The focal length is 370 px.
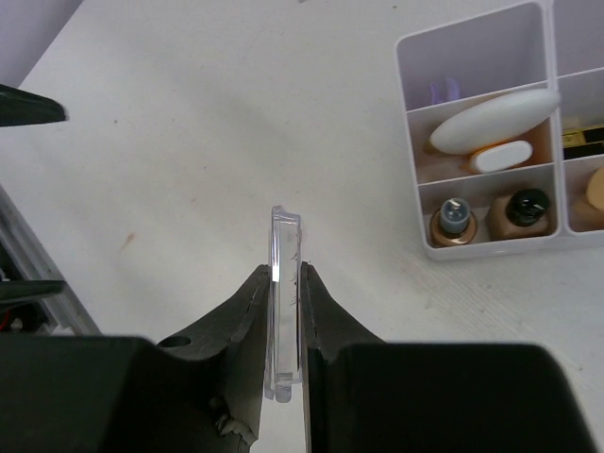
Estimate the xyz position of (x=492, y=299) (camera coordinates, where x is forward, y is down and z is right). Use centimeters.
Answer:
(32.8, 6.0, 17.0)

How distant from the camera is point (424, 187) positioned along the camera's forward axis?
0.922 ft

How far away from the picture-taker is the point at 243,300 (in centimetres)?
10.4

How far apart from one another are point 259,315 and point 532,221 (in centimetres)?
23.7

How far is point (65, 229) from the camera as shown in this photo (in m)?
0.526

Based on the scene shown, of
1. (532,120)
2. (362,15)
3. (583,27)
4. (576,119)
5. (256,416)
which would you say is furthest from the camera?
(362,15)

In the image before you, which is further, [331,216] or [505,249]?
[331,216]

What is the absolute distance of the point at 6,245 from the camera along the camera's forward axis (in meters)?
0.559

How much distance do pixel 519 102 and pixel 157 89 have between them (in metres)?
0.470

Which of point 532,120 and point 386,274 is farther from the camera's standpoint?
point 386,274

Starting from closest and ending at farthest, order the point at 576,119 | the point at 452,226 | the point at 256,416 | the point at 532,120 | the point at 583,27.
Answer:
the point at 256,416
the point at 532,120
the point at 452,226
the point at 576,119
the point at 583,27

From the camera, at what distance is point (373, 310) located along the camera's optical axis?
0.360 metres

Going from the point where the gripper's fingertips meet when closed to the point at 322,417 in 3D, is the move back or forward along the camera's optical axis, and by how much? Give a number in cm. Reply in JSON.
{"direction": "back", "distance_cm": 9.1}

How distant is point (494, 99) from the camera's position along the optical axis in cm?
23.4

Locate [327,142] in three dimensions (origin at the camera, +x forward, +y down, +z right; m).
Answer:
(0.416, -0.100, 0.028)

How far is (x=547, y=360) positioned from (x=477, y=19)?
28.2 centimetres

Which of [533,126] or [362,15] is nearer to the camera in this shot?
[533,126]

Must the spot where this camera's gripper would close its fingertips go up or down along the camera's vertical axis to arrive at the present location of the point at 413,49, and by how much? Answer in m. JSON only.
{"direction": "up", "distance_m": 0.150}

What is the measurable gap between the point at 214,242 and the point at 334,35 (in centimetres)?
28.7

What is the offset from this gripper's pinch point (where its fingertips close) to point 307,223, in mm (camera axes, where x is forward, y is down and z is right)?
(254, -26, 12)

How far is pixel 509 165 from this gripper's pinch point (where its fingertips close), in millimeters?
181

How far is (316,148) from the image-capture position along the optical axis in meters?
0.419

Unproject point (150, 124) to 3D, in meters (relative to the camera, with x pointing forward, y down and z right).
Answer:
(0.513, -0.151, -0.212)

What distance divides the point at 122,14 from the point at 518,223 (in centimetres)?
64.7

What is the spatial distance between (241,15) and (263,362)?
0.519m

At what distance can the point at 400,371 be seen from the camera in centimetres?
3.2

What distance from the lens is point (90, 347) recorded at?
0.034m
